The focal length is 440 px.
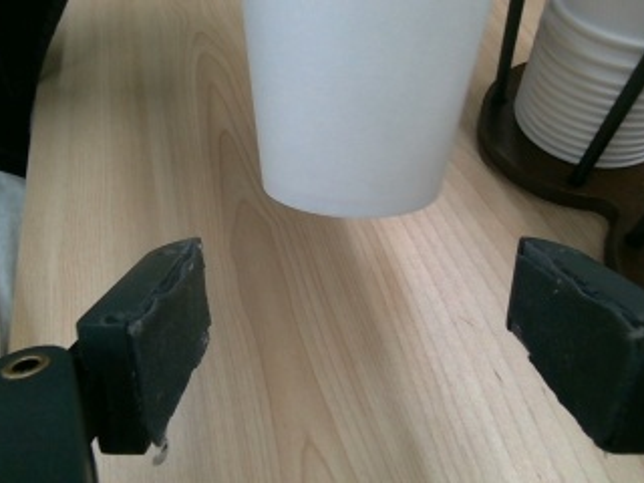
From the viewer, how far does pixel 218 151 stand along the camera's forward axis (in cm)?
26.2

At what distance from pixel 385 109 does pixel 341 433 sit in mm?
126

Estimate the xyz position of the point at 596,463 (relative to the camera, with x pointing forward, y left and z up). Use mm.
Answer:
(155, -99, -80)

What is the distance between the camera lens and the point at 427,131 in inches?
4.25

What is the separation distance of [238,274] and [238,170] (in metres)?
0.069

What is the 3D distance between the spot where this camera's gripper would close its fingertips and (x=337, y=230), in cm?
11.0

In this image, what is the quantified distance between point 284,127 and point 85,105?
0.833 ft

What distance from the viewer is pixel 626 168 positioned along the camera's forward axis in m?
0.208

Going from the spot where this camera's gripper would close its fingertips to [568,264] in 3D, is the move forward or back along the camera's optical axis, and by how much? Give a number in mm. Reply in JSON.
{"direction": "back", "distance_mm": 30}

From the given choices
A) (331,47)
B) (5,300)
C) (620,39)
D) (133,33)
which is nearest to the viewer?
(331,47)

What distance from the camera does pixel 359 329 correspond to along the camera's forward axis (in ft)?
0.632

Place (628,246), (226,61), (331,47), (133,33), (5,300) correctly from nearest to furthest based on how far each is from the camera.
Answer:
(331,47), (628,246), (5,300), (226,61), (133,33)

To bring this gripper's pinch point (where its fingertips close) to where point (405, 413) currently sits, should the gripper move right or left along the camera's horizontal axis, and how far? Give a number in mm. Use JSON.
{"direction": "right", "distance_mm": 24}

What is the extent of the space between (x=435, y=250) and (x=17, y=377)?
0.585ft

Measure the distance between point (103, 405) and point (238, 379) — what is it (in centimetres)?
12.6

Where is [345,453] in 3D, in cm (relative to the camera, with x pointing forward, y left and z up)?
(16.6, -0.9, -8.1)

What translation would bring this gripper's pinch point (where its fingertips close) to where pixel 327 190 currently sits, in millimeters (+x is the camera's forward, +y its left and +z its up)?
(1, 8, 20)

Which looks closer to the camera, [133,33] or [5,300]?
[5,300]

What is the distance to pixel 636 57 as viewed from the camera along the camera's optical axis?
0.530ft

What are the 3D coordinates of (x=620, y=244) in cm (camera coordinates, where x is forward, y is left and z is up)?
(18.8, -13.0, -0.1)

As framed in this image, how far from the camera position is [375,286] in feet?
0.666

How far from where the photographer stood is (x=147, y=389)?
6.7 cm

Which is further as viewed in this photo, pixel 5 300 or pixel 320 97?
pixel 5 300

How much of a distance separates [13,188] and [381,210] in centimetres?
27.0

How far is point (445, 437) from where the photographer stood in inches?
6.51

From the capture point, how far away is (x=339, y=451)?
16.7cm

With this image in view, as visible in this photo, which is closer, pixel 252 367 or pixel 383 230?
pixel 252 367
